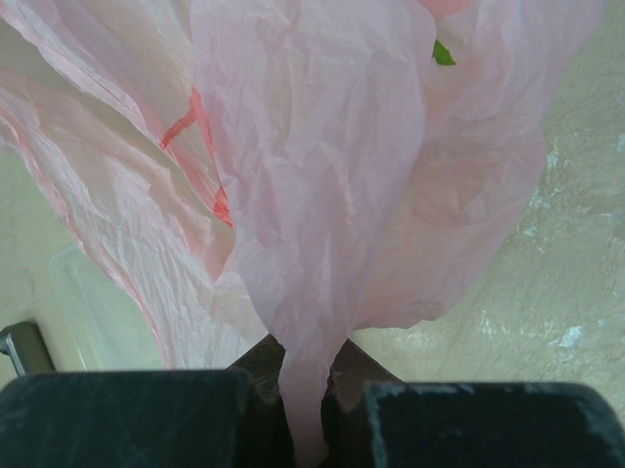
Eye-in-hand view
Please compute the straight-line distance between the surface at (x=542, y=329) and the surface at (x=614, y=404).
Straight line: 6.3 cm.
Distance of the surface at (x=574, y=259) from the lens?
24.8 cm, roughly.
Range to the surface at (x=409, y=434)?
The camera is 3.1 cm from the surface at (x=409, y=434).
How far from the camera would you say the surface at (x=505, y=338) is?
I'd estimate 26.5 cm.
